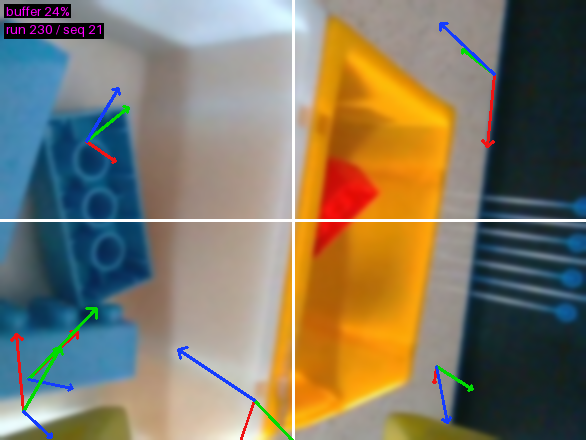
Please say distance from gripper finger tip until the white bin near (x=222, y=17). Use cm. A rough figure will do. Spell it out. Thirteen centimetres.
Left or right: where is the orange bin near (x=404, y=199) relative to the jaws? Right.
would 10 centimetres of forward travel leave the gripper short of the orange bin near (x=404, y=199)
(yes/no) Yes.
